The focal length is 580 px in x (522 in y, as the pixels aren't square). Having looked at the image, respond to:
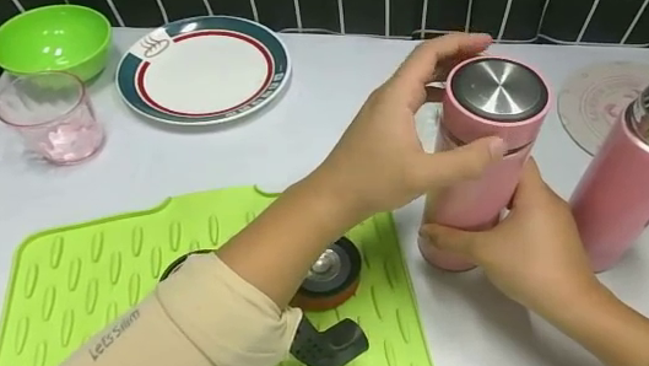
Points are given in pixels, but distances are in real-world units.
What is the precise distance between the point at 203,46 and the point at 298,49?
104 mm

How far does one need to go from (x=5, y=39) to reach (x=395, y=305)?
1.616 ft

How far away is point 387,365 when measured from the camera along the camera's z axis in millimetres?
456

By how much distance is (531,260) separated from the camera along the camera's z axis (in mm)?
381

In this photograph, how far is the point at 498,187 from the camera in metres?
0.399

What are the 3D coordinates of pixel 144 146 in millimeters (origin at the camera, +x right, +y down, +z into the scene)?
(-174, -41, 607)

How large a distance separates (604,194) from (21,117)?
1.719 ft

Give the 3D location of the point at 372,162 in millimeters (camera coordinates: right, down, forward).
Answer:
(27, -13, 333)

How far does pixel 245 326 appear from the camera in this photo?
34.5cm

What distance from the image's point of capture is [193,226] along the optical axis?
0.544 metres

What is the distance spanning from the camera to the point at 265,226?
357 mm

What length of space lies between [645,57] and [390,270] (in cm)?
43.1

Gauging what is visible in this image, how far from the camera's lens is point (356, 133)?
0.352 meters

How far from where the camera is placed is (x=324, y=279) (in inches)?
18.61

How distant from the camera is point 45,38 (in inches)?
25.51

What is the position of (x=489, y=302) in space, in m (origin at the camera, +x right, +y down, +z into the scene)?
(0.139, 0.113, 0.486)

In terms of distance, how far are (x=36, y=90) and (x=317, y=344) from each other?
1.271 ft
